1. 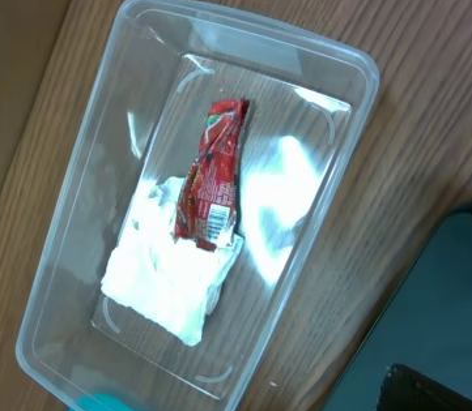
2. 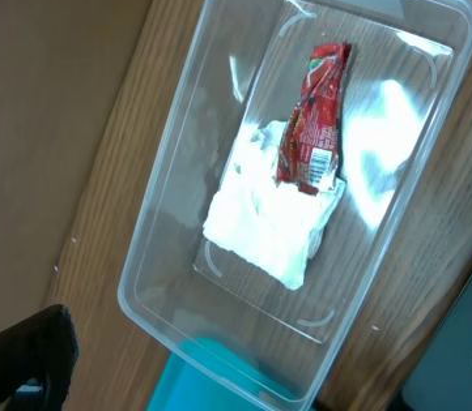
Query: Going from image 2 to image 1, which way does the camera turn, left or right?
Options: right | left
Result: right
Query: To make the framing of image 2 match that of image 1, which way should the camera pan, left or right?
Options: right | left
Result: right
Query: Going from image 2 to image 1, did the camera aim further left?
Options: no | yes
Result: no
